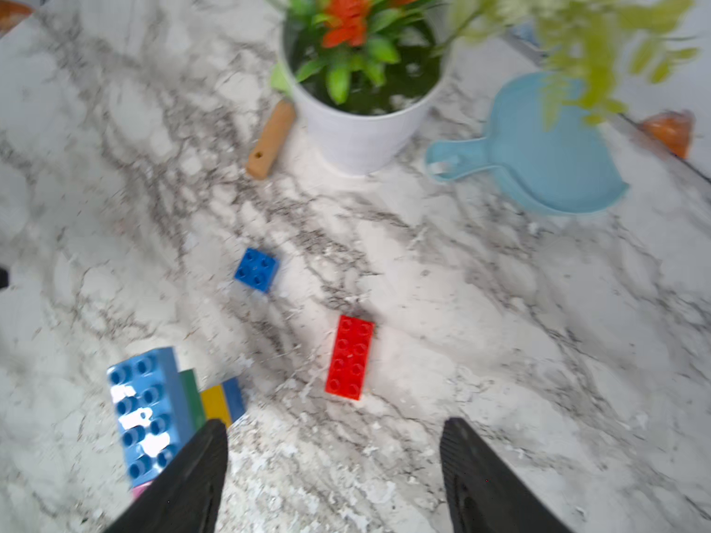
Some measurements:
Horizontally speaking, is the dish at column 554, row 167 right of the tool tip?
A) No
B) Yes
B
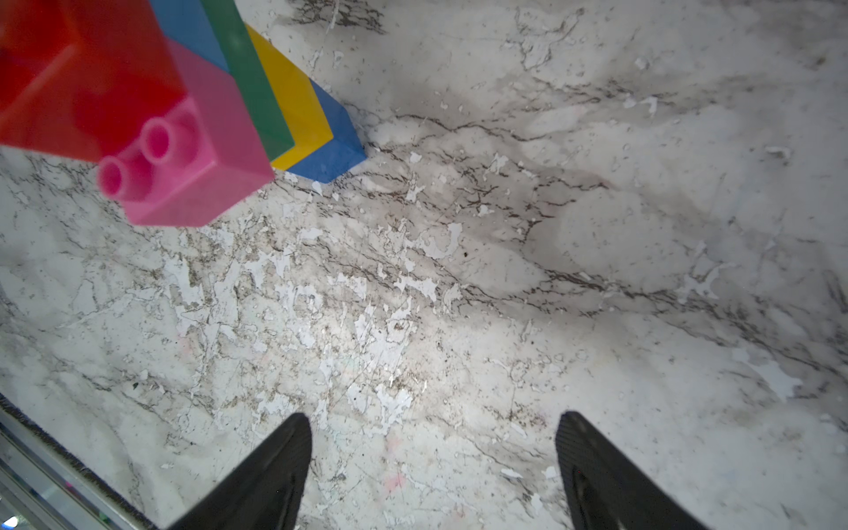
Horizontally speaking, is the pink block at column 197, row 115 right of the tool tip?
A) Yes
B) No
B
